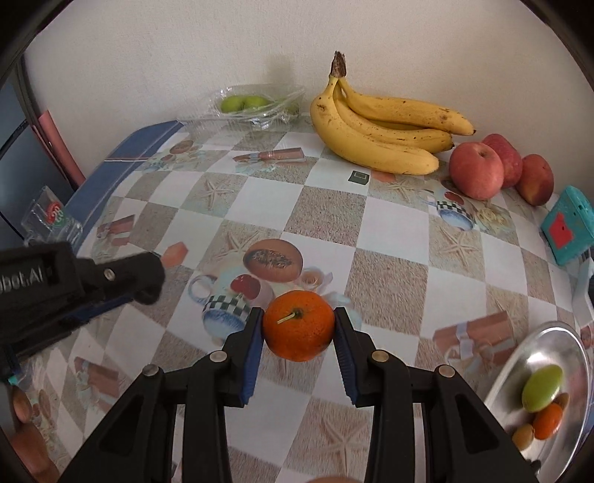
the orange at 297,339 is the destination; in depth from the camera, the green fruit at 234,103 goes closer
Vertical direction in the photo, the orange at 297,339 to the green fruit at 234,103: up.
